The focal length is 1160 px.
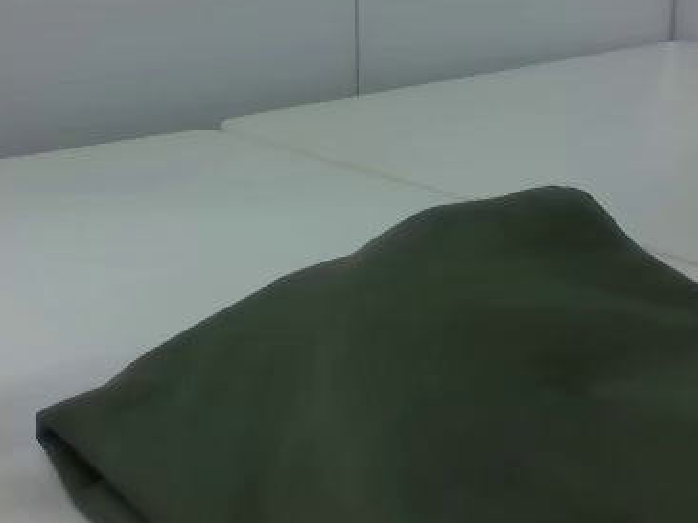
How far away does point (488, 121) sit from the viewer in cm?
91.1

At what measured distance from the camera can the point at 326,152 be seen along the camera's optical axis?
818 millimetres

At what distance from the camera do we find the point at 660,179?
732mm

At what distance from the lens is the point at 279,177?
0.76m

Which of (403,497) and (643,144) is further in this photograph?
(643,144)

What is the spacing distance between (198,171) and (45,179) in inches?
4.01

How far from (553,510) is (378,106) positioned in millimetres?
658

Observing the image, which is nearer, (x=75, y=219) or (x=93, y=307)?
(x=93, y=307)

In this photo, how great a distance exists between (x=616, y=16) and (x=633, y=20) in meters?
0.03

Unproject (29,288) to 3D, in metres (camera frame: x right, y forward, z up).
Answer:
(-0.155, 0.557, -0.013)

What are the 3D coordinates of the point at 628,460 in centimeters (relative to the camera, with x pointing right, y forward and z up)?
(8.7, 38.0, -6.2)

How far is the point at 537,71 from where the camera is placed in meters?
1.14

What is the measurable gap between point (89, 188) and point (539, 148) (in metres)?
0.31

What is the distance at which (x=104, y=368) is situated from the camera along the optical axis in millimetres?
464

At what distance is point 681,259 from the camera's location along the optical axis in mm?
583

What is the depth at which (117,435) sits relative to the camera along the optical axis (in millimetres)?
397

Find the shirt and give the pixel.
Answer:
(509, 422)

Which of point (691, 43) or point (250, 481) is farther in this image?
point (691, 43)
